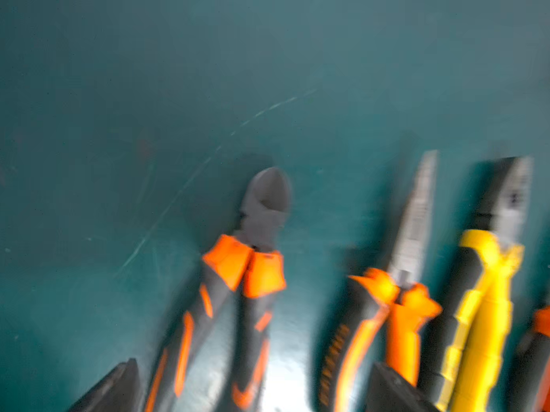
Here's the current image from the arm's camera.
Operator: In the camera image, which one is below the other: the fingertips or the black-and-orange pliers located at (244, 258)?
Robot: the fingertips
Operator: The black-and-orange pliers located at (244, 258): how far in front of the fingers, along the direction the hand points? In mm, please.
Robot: 50 mm
